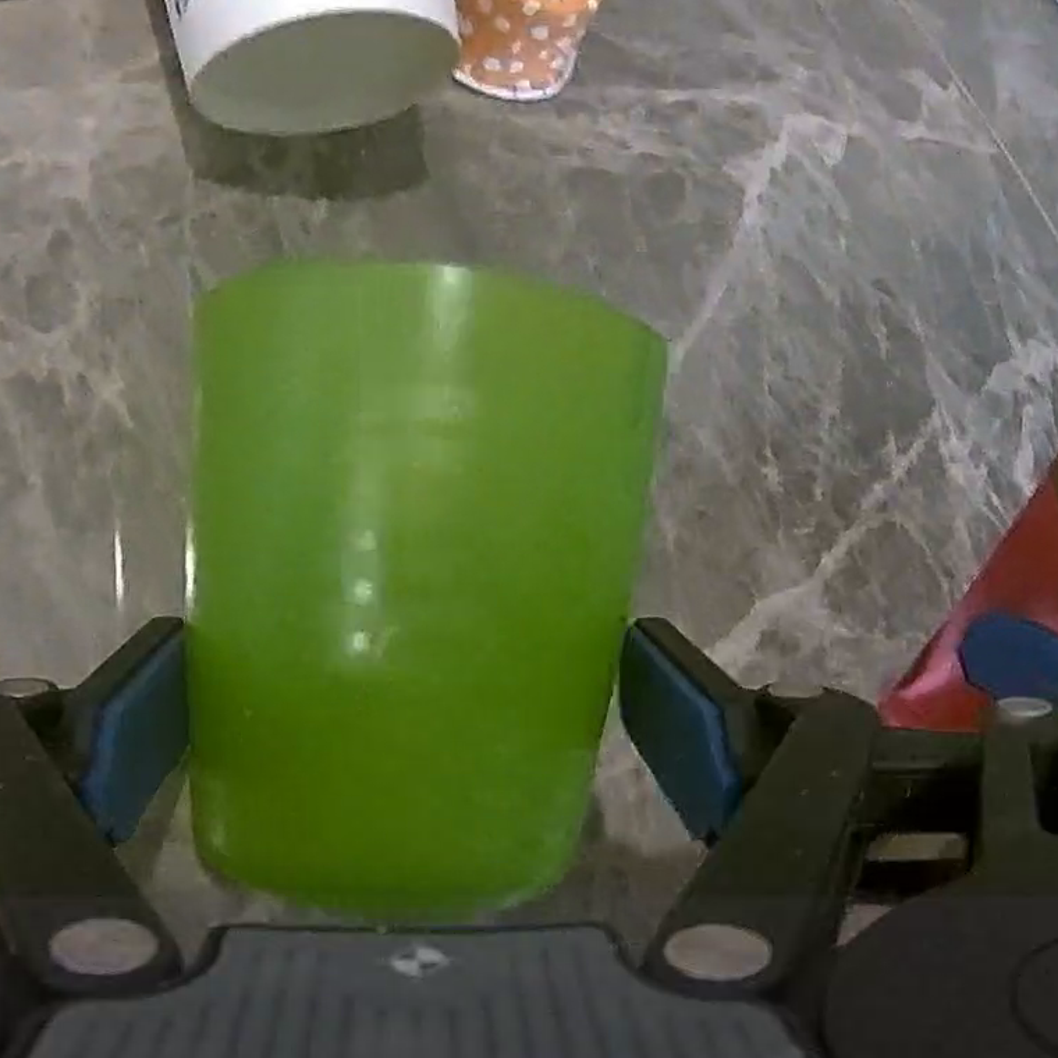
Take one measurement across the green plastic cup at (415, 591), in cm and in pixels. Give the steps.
Real size ≈ 5.6 cm
Edges: (194, 586), (631, 597)
Size in pixels = sqrt((631 - 194)^2 + (597 - 586)^2) = 437 px
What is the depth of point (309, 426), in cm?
12.0
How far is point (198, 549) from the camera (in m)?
0.133
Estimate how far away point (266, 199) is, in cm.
20.4
